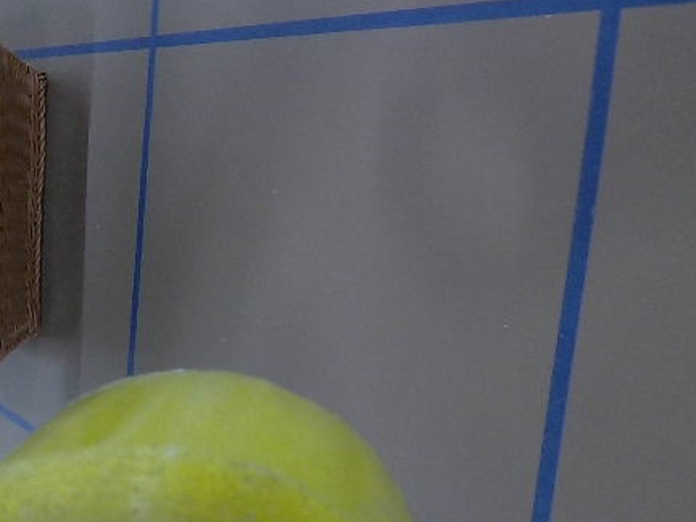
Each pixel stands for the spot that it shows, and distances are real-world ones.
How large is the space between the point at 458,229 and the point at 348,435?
0.960ft

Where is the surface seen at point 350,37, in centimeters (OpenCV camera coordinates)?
(0.1, -14.1, 47.2)

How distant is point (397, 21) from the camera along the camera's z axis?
0.446 m

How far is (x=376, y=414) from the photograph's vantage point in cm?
45.9

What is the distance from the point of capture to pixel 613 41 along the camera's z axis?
1.175ft

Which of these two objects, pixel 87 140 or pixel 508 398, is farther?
pixel 87 140

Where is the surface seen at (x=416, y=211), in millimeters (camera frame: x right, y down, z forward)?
(40, -29, 437)

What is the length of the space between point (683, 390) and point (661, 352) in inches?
0.76

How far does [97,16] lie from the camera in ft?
2.240

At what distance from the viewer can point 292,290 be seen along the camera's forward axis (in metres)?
0.509

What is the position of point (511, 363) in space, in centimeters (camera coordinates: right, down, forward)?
(8.7, 5.4, 39.5)

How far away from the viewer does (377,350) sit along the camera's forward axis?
45.8cm

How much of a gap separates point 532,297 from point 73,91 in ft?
1.706

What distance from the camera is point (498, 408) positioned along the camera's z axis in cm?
40.0

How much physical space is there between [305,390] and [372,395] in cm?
6.0

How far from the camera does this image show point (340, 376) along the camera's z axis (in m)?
0.479

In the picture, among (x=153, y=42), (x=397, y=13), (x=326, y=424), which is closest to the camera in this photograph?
(x=326, y=424)

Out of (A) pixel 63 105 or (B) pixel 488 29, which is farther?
(A) pixel 63 105

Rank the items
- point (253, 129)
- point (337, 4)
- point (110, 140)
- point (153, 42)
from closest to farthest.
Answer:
point (337, 4) → point (253, 129) → point (153, 42) → point (110, 140)

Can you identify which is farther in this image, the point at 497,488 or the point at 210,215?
the point at 210,215

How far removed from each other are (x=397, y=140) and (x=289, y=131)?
96 millimetres

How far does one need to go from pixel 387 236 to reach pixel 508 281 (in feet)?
0.284

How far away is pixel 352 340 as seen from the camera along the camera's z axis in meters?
0.472
